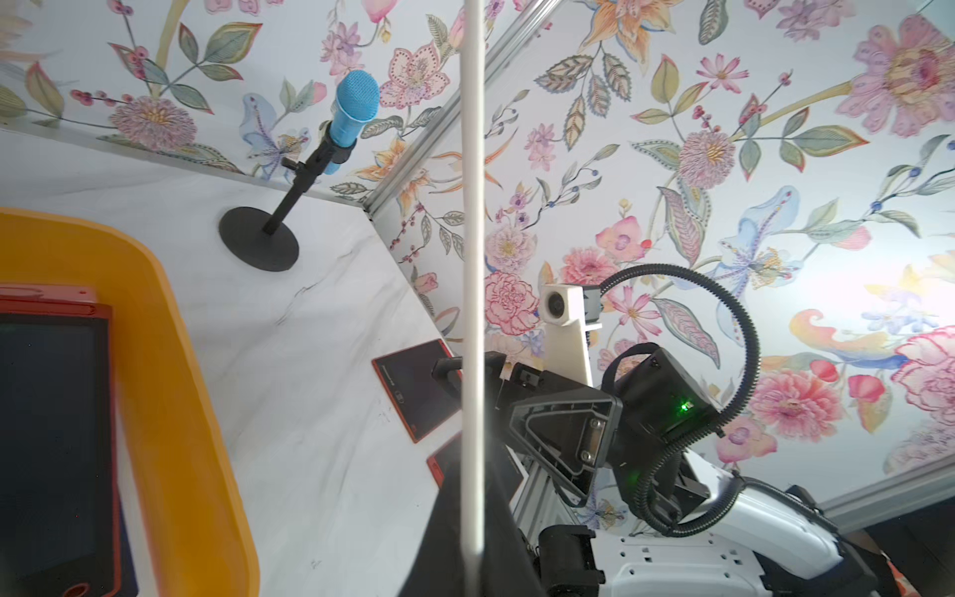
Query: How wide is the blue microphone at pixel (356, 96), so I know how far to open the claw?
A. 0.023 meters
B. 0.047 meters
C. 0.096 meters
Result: B.
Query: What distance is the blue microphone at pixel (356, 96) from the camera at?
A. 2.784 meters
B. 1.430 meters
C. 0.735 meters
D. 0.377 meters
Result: D.
